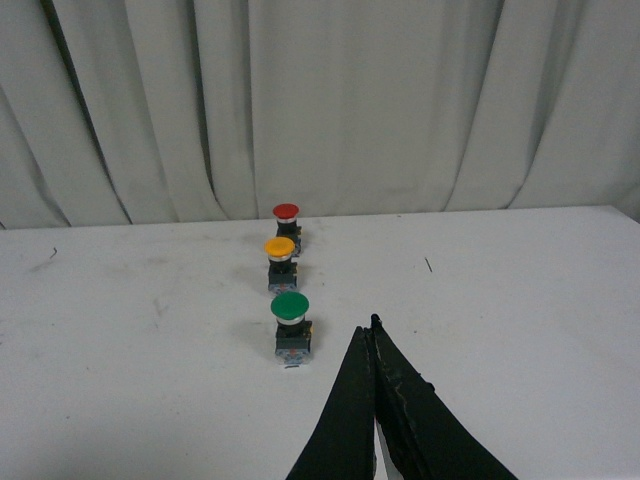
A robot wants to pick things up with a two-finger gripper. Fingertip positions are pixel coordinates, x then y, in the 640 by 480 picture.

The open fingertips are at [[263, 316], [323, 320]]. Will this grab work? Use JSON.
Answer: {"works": true}

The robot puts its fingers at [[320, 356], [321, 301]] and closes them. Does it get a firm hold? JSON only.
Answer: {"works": false, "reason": "slips"}

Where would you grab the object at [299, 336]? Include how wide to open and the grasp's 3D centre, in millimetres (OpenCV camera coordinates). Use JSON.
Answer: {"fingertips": [[262, 329], [319, 323]], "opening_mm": 59, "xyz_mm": [-30, 84, 407]}

